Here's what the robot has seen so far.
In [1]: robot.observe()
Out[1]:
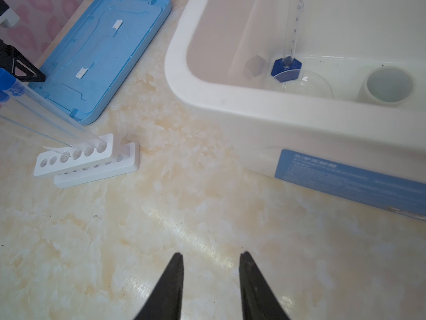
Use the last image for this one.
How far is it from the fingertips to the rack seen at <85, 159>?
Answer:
25 cm
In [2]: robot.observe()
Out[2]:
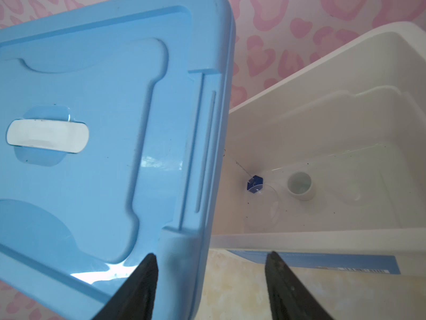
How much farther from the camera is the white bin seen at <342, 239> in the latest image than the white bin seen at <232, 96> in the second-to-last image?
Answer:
5 cm
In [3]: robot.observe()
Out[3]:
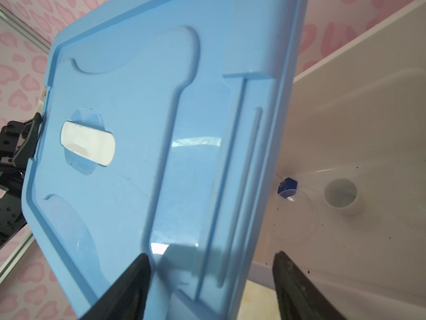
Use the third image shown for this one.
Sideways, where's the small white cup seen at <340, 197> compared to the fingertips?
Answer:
Right by 19 cm
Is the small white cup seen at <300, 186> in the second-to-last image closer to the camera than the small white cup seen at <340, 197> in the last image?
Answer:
No
